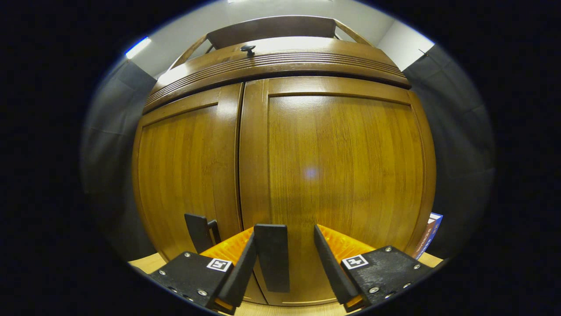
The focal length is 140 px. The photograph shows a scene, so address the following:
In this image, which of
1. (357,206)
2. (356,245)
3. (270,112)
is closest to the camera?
(356,245)

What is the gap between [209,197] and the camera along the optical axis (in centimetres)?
16.2

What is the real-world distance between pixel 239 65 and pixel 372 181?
28.1cm

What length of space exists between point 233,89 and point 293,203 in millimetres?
192

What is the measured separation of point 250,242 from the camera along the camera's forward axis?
0.11 meters

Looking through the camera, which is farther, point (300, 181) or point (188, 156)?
point (188, 156)

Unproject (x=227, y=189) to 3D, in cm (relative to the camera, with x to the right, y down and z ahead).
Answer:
(-6.6, 3.8, 15.8)

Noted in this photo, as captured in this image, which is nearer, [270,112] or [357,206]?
[357,206]

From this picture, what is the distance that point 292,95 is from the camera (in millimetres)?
160

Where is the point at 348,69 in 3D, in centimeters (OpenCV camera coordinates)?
(10.5, -16.5, 15.7)

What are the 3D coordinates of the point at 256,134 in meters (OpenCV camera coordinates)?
(-0.030, -0.035, 0.160)

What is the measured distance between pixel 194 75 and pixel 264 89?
0.18 metres

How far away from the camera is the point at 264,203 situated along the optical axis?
151mm

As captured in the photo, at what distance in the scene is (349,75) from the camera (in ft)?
0.52

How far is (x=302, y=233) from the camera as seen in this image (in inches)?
5.66

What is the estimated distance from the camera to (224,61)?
18.7cm

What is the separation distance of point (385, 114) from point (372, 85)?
2.15 inches

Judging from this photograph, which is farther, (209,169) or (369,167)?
(209,169)

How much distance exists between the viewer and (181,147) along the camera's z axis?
0.18 m

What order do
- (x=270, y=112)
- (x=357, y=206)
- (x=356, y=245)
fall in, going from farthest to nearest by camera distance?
(x=270, y=112)
(x=357, y=206)
(x=356, y=245)

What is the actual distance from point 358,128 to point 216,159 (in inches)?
7.09

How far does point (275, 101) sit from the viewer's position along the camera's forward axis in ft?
0.53

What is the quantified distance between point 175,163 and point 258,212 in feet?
0.52
